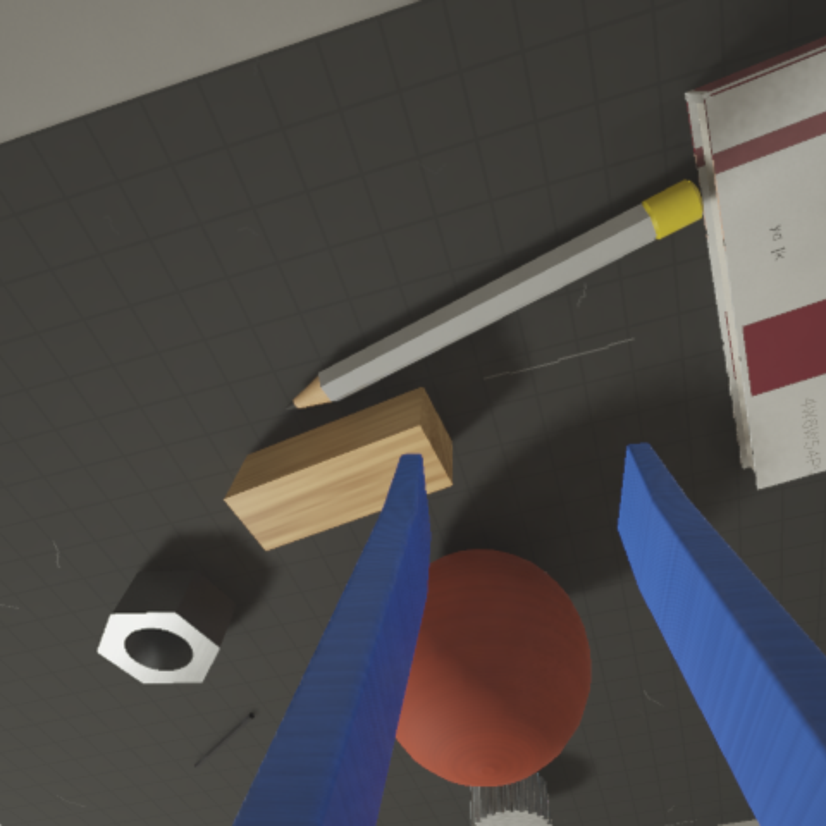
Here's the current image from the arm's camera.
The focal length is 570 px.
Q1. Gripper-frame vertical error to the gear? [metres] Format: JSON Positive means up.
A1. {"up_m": -0.229}

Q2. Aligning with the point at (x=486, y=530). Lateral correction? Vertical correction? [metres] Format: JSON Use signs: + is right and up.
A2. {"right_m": -0.004, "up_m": -0.069}

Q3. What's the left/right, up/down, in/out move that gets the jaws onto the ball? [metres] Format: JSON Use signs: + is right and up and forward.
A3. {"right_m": -0.004, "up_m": -0.066, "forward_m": 0.006}

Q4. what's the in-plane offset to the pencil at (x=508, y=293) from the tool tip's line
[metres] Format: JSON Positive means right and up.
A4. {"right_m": 0.000, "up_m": 0.024}

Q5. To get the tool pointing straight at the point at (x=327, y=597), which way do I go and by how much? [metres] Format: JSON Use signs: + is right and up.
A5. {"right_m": -0.065, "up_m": -0.103}

